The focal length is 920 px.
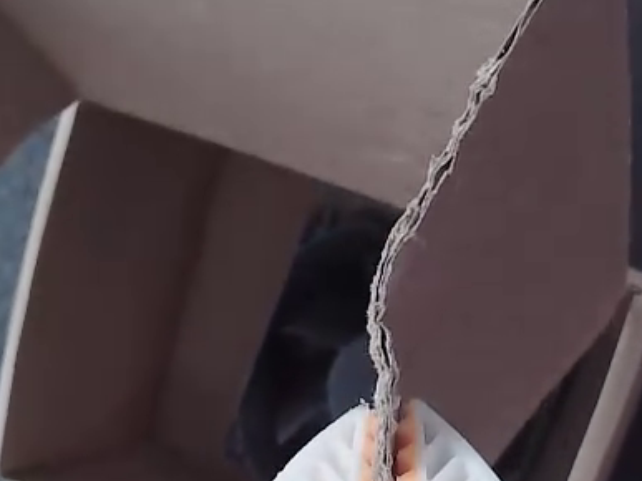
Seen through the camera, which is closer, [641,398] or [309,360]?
[641,398]

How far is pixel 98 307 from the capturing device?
0.30 m

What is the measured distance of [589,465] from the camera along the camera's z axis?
0.642 feet

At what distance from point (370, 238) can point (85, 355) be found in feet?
0.34

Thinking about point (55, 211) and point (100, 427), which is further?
point (100, 427)

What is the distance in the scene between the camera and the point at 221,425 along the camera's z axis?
1.112 ft

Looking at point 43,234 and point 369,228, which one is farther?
point 369,228

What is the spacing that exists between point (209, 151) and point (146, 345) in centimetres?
7.5

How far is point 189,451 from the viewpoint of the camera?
0.34m

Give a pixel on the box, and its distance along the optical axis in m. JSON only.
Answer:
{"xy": [107, 345], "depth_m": 0.309}

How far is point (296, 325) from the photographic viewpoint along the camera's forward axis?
30.2cm

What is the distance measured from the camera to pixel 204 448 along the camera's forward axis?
0.34m

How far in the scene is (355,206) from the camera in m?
0.32

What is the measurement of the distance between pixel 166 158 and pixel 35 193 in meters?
0.10

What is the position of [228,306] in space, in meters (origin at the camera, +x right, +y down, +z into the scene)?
(-0.035, 0.024, 0.340)

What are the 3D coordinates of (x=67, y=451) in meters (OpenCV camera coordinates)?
(-0.089, 0.072, 0.299)

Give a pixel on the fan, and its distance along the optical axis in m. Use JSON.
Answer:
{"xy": [314, 345], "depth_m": 0.301}

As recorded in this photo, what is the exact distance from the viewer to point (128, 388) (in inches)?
12.88

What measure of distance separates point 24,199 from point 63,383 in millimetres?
128
